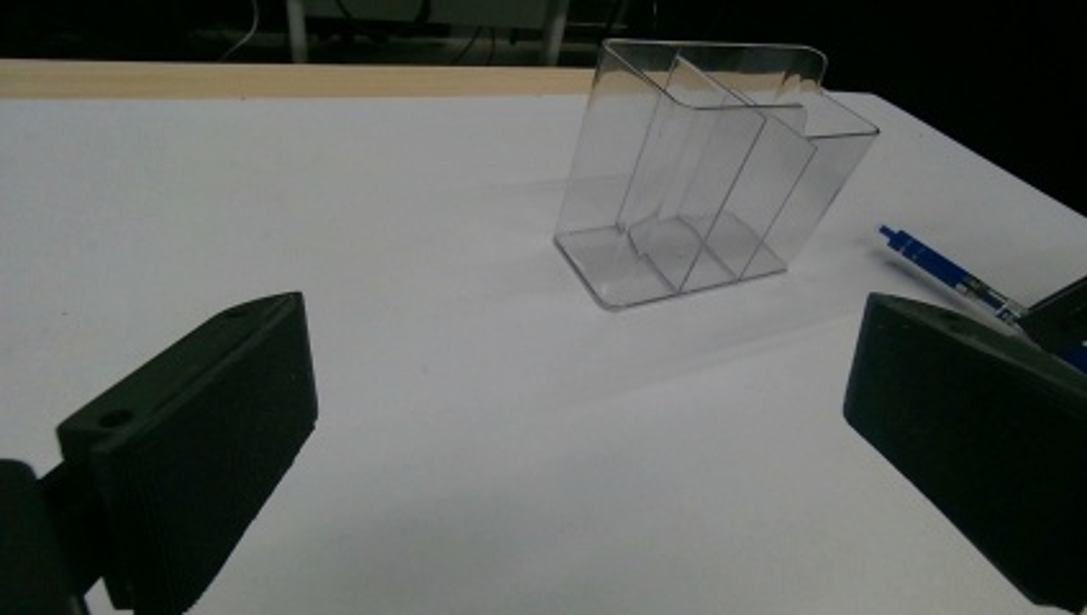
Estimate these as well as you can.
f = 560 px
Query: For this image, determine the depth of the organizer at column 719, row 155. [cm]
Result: The organizer at column 719, row 155 sits about 21.4 cm away.
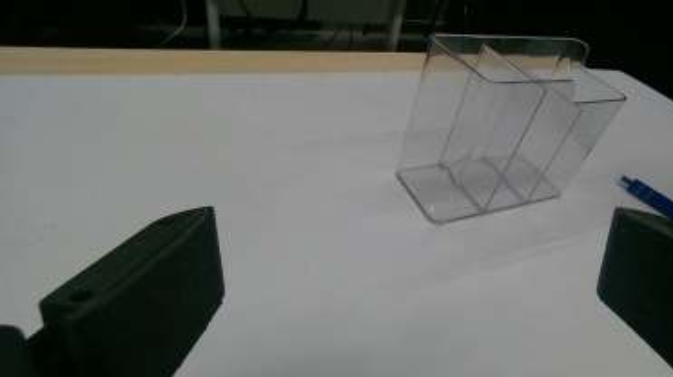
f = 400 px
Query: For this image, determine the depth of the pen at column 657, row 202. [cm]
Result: The pen at column 657, row 202 sits about 32.5 cm away.
